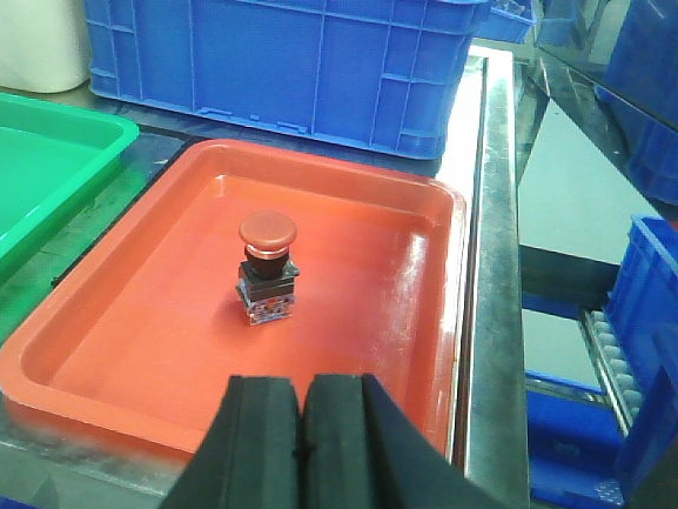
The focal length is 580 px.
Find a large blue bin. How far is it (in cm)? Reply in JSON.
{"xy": [355, 73], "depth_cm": 57.7}
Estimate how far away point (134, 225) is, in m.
0.44
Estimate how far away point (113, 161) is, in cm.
52.3
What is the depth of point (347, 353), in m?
0.39
